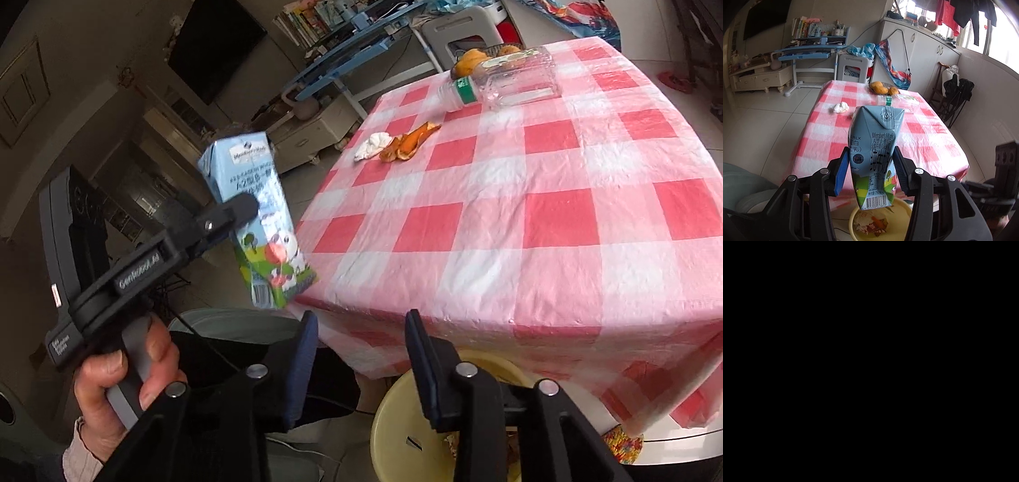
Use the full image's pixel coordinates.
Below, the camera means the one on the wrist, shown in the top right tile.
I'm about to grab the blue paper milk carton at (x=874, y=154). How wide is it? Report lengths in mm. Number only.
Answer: 42
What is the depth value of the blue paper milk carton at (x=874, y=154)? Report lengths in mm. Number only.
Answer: 103
